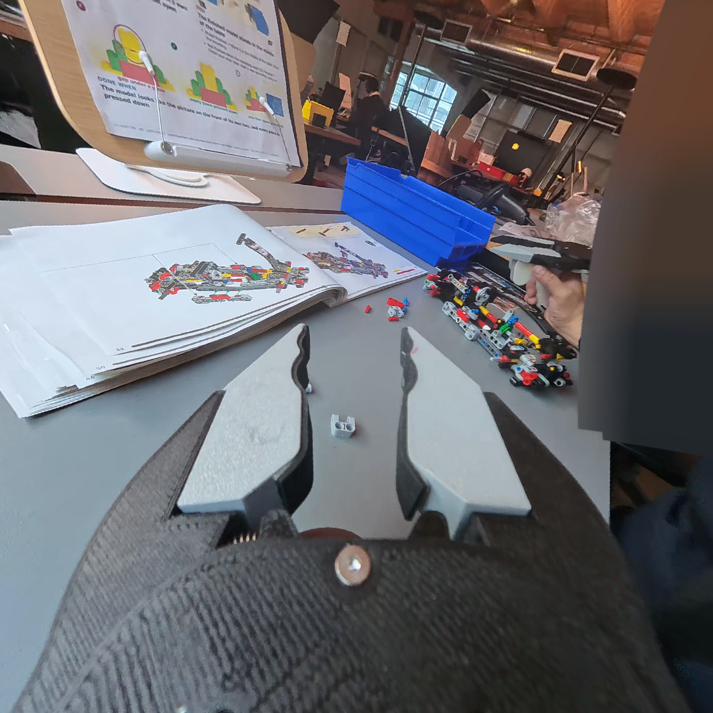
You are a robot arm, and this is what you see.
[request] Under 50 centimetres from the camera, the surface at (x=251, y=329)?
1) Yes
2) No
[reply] 1) Yes
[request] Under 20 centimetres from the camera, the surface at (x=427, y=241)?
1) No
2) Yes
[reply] 1) No
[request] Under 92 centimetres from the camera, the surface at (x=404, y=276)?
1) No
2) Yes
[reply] 2) Yes
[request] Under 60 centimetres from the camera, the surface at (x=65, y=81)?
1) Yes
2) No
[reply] 1) Yes
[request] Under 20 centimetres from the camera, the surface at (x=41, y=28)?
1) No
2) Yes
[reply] 1) No
